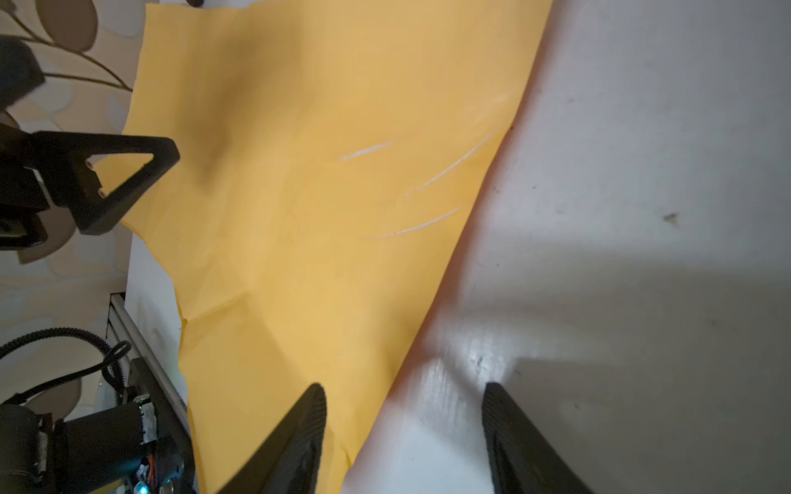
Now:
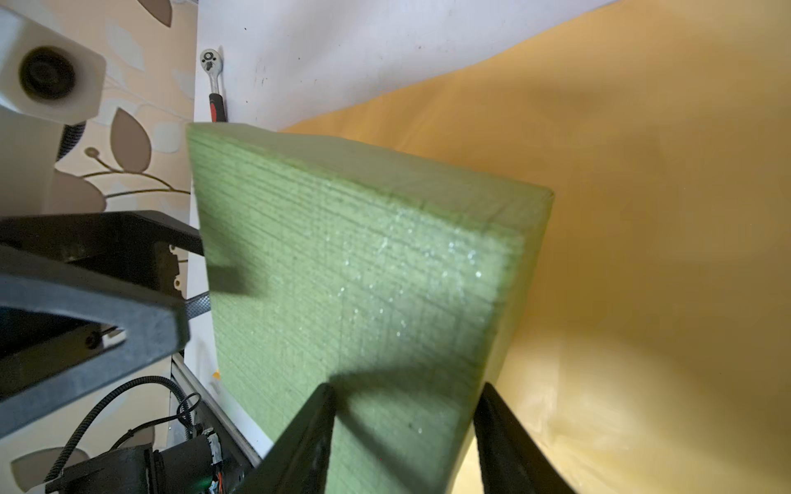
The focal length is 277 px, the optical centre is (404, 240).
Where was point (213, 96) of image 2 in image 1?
out of view
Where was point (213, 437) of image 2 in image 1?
[147, 408]
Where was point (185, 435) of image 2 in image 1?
[115, 398]
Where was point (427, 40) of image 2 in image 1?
out of view
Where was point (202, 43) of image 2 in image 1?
out of view
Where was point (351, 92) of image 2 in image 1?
out of view
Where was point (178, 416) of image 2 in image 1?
[103, 374]
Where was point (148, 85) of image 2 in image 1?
out of view
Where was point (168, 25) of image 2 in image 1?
out of view
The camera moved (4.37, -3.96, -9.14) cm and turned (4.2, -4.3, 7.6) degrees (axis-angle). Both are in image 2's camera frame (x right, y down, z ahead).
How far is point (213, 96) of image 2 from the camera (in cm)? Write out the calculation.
In image 1: out of view, so can't triangulate
Depth ≈ 42.0 cm
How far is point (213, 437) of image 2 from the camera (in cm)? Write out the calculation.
In image 1: (147, 408)
Lens distortion: small, but non-square pixels can throw off triangulation
Depth ≈ 38.0 cm
